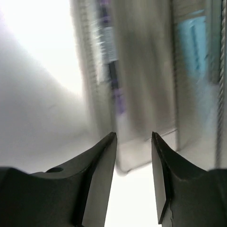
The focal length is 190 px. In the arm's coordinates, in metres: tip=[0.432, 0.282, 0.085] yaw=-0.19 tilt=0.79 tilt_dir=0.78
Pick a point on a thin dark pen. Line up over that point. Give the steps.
Thin dark pen: at (113, 80)
Going straight down, the gripper lands at: (105, 116)
Error right in the picture: about 0.011 m
Error up in the picture: about 0.040 m
Picture right, in the arm's axes = (cos(yaw), sin(yaw)) = (cos(-0.19), sin(-0.19)) = (0.982, -0.189)
Picture up, in the arm's axes = (-sin(yaw), cos(yaw)) = (0.189, 0.982)
Move = error right * picture right + error up * picture up = 0.011 * (0.982, -0.189) + 0.040 * (0.189, 0.982) = (0.018, 0.037) m
Target = tip + move = (0.432, 0.282) + (0.018, 0.037) = (0.450, 0.319) m
Distance to move = sqrt(0.018^2 + 0.037^2) = 0.041 m
Lined up already (within 0.02 m)? 0.041 >= 0.02, so no
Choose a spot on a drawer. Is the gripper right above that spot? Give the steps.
Drawer: at (146, 95)
Going straight down, the gripper lands at: (105, 116)
Error right in the picture: about 0.052 m
Error up in the picture: about 0.022 m
Picture right, in the arm's axes = (cos(yaw), sin(yaw)) = (cos(-0.19), sin(-0.19)) = (0.982, -0.189)
Picture up, in the arm's axes = (-sin(yaw), cos(yaw)) = (0.189, 0.982)
Move = error right * picture right + error up * picture up = 0.052 * (0.982, -0.189) + 0.022 * (0.189, 0.982) = (0.055, 0.012) m
Target = tip + move = (0.432, 0.282) + (0.055, 0.012) = (0.487, 0.294) m
Distance to move = sqrt(0.055^2 + 0.012^2) = 0.056 m
Lined up (within 0.02 m)? 0.056 >= 0.02, so no
